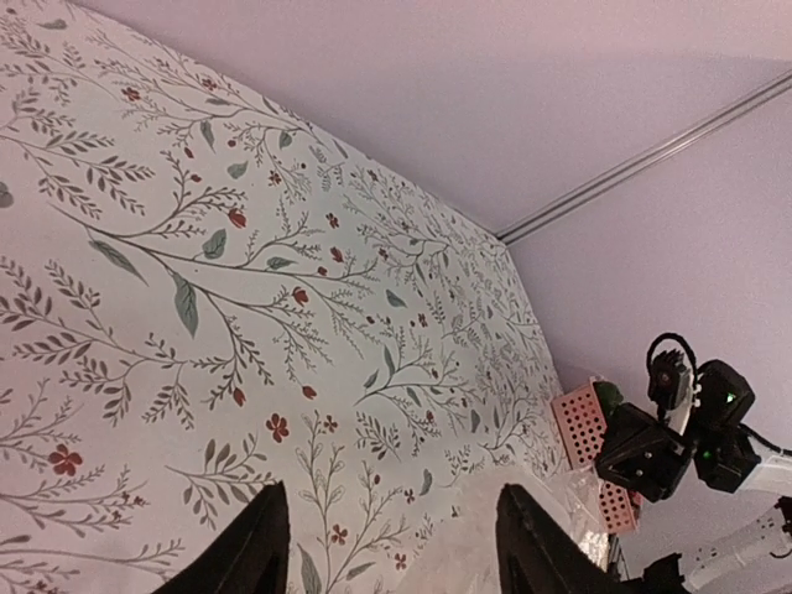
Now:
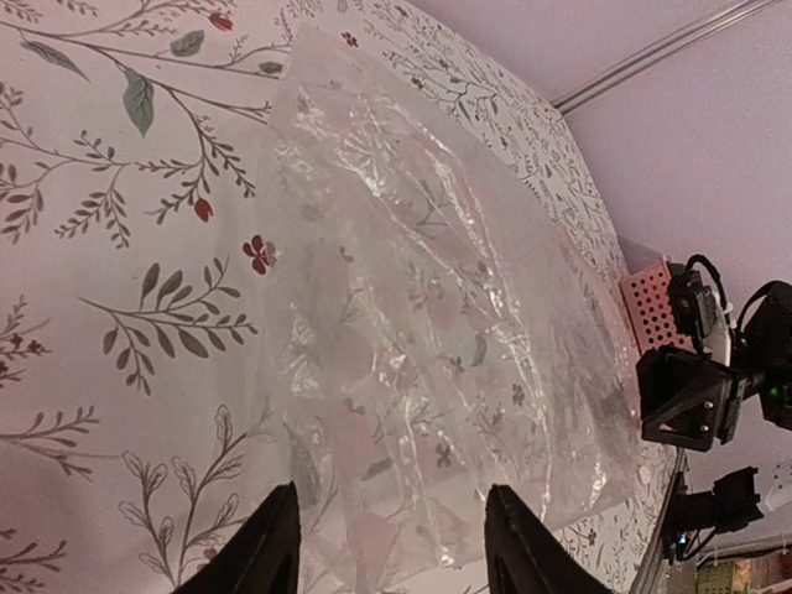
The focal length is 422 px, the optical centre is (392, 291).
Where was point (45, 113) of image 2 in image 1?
[119, 315]
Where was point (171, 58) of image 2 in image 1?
[204, 261]
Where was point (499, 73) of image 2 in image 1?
[452, 220]
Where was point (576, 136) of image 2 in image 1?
[518, 265]
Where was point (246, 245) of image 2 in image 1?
[268, 422]
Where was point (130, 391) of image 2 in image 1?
[203, 528]
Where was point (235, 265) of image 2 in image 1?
[262, 437]
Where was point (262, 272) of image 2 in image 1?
[279, 441]
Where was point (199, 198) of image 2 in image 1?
[235, 388]
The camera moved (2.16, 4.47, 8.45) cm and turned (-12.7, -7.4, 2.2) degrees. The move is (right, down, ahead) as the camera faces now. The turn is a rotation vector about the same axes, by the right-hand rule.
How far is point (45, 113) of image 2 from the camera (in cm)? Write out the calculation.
Match in image 1: (119, 315)
Lens distortion: too large to triangulate
Estimated depth ≈ 11.7 cm
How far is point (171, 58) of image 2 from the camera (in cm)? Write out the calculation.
Match in image 1: (204, 261)
Lens distortion: too large to triangulate
Estimated depth ≈ 16.8 cm
